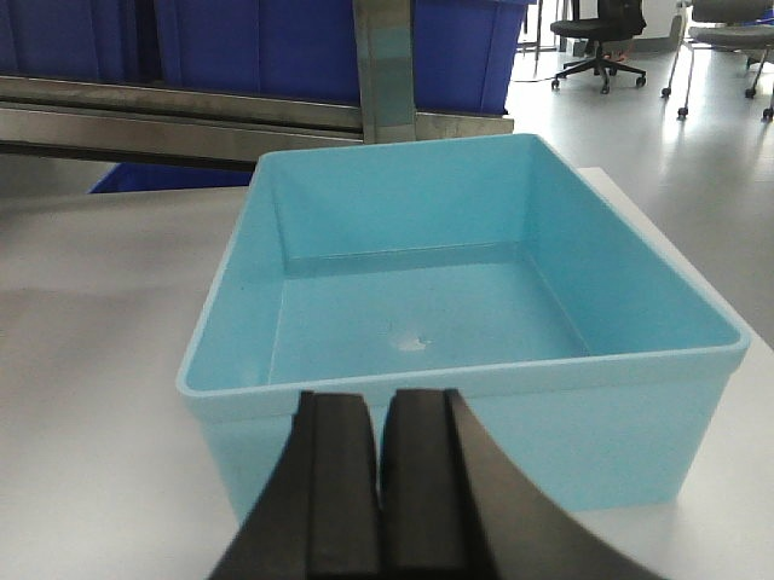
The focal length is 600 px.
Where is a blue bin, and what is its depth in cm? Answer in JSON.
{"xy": [463, 265], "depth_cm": 52.8}
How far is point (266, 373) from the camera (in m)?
0.404
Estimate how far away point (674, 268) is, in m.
0.305
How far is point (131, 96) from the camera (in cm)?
71.1
